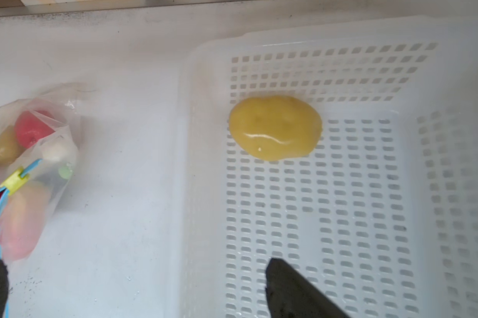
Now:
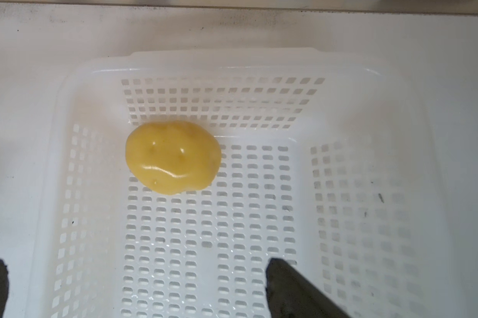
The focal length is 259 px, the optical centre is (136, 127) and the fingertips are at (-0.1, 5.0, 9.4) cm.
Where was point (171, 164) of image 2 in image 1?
[276, 132]
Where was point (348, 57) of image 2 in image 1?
[462, 21]
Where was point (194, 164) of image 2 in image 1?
[298, 132]
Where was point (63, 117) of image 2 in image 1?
[186, 90]
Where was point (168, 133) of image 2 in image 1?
[272, 104]
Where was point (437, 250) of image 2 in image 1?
out of view
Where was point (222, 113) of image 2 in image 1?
[322, 87]
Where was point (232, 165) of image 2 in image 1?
[330, 138]
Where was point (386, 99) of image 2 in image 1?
out of view
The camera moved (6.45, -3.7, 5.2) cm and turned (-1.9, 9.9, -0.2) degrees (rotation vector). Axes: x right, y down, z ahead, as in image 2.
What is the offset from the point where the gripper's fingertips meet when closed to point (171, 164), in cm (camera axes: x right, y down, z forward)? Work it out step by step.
In image 1: (276, 132)
Lens distortion: small
Without the rotation = (276, 132) rotated by (1.9, -9.9, 0.2) degrees = (223, 124)
Shift in x = 223 − 171 = 52 px
Pixels from centre = 223 − 136 = 87 px
Depth = (focal length × move right − pixels from centre × move ahead) ÷ shift = (259 × 6.45 − 87 × 5.2) ÷ 52 = (1670.55 − 452.4) ÷ 52 = 1218.15 ÷ 52 = 23.4 cm
Right of the camera ≈ 3.1 cm
Down from the camera ≈ 3.2 cm
From the fingertips = (right, down, depth) − fingertips = (3.1, 3.2, 23.4) − (-0.1, 5.0, 9.4) = (3.2, -1.8, 14.0) cm
Between the fingers? no
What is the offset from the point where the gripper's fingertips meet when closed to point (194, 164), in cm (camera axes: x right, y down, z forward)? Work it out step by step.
In image 1: (298, 132)
Lens distortion: small
Without the rotation = (298, 132) rotated by (1.9, -9.9, 0.2) degrees = (241, 124)
Shift in x = 241 − 194 = 47 px
Pixels from centre = 241 − 136 = 105 px
Depth = (focal length × move right − pixels from centre × move ahead) ÷ shift = (259 × 6.45 − 105 × 5.2) ÷ 47 = (1670.55 − 546) ÷ 47 = 1124.55 ÷ 47 = 23.9 cm
Right of the camera ≈ 5.3 cm
Down from the camera ≈ 3.2 cm
From the fingertips = (right, down, depth) − fingertips = (5.3, 3.2, 23.9) − (-0.1, 5.0, 9.4) = (5.4, -1.8, 14.5) cm
Between the fingers? no
